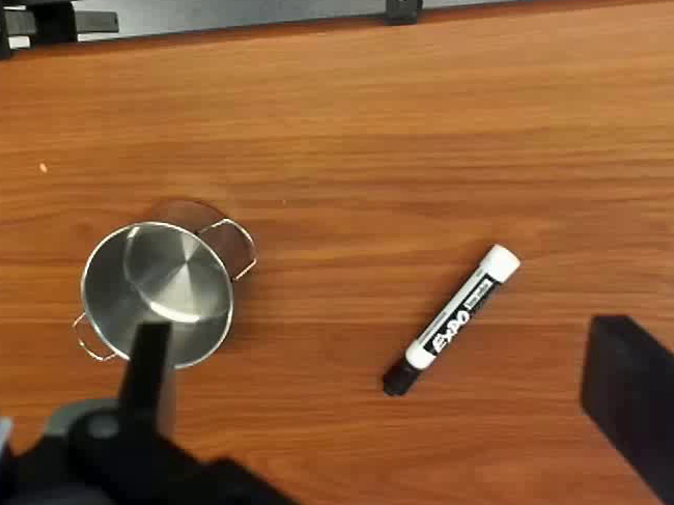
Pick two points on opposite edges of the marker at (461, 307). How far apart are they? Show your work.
Physical size ≈ 12.4 cm
Edges: (389, 394), (510, 251)
Apparent size = √((510 − 389)² + (394 − 251)²) = 187 px
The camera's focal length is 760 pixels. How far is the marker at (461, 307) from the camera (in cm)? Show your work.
Depth = focal length × physical size / apparent size = 760 × 12.4 / 187 = 50.4 cm
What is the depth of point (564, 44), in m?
0.428
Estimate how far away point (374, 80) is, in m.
0.457
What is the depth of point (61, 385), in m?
0.575
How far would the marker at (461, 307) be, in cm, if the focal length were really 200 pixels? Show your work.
Depth = focal length × physical size / apparent size = 200 × 12.4 / 187 = 13.3 cm
